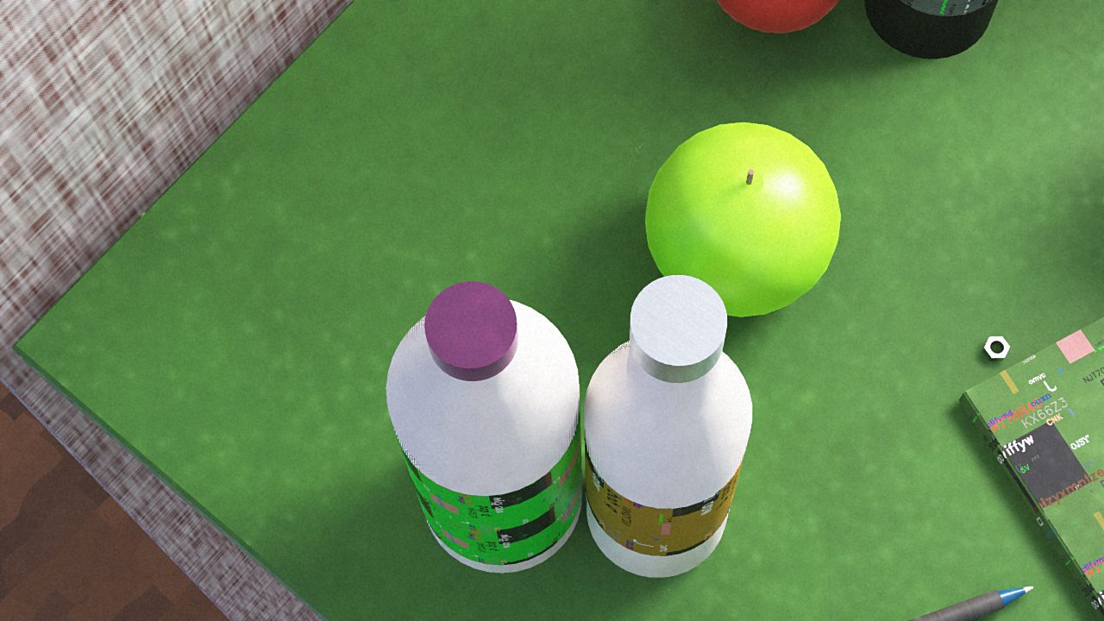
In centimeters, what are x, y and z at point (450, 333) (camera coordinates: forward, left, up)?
(59.1, 3.3, -0.7)

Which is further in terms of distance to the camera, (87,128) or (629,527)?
(87,128)

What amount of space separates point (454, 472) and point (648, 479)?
0.07 meters

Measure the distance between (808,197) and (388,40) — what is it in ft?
0.75

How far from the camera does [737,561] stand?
0.78m

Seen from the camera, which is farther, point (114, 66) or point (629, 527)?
point (114, 66)

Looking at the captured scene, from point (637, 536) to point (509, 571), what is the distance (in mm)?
84

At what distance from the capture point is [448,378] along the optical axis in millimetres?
611

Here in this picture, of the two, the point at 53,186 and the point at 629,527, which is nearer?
the point at 629,527

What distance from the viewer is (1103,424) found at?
78.3 centimetres

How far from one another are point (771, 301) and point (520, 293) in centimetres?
11.8

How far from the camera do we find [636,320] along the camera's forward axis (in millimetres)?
570

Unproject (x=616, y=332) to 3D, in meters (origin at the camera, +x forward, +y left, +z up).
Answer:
(0.814, -0.028, -0.010)

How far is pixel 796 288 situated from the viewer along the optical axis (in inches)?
30.32

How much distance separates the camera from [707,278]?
0.76 m

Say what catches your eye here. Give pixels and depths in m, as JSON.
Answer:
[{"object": "bottle", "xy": [665, 432], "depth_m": 0.619}]

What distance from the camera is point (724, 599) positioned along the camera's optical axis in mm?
771

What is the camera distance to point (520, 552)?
74.7cm
